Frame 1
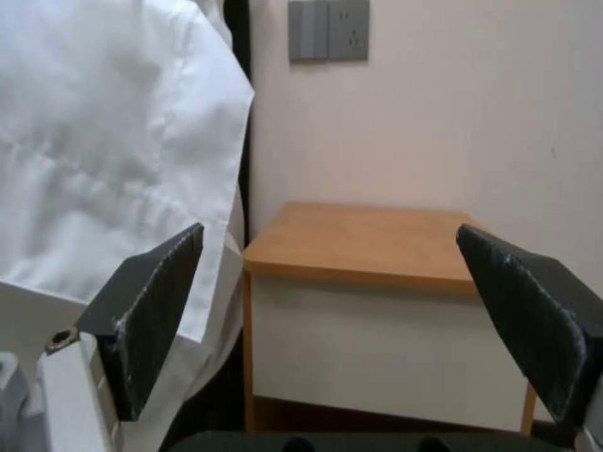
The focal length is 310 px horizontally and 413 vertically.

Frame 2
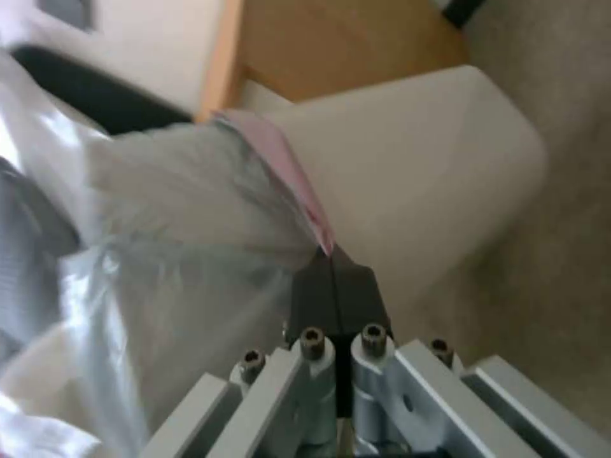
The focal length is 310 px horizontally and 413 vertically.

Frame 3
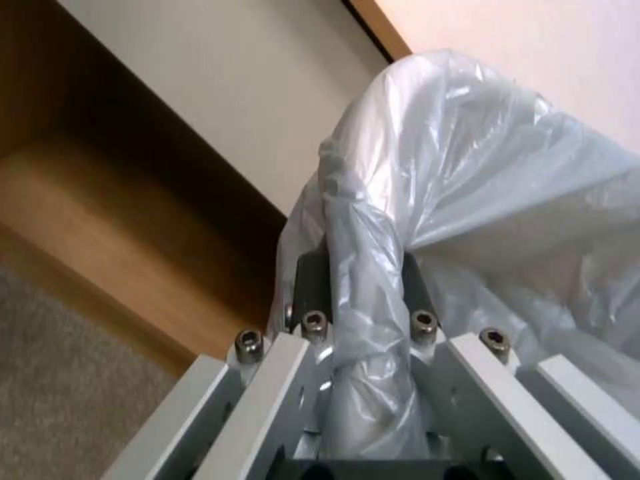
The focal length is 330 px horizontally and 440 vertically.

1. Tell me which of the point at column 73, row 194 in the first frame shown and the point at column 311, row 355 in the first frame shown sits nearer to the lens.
the point at column 73, row 194 in the first frame shown
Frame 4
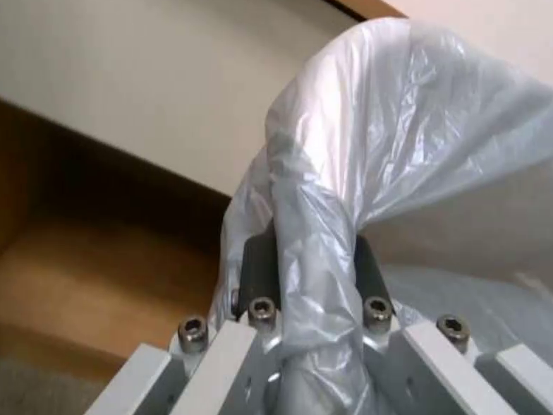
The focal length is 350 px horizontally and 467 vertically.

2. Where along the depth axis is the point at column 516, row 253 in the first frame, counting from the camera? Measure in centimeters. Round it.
9 cm
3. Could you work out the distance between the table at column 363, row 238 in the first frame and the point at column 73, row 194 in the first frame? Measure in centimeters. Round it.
39 cm
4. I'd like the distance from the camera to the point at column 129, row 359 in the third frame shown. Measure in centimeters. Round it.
42 cm
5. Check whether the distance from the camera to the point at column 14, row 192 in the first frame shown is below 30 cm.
yep
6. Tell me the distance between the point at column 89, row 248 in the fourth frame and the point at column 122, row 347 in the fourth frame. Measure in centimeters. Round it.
13 cm
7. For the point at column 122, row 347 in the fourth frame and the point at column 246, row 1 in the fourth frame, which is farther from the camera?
the point at column 122, row 347 in the fourth frame
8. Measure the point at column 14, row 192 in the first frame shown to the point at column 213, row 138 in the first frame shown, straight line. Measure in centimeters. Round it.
9 cm
